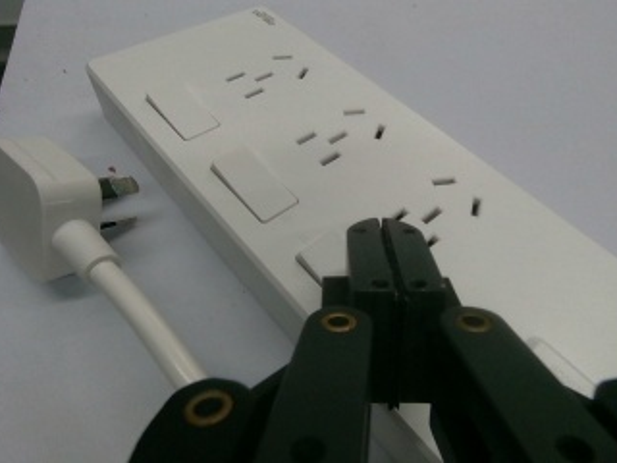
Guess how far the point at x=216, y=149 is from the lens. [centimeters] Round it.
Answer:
About 14 cm
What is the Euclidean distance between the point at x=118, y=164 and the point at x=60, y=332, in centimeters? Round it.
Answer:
About 7 cm
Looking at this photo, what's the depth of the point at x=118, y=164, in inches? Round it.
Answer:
About 7 in
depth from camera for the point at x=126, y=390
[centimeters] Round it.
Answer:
About 12 cm
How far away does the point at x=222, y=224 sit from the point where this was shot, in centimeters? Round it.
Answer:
About 13 cm
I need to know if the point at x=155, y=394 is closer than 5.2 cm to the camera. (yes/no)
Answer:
No
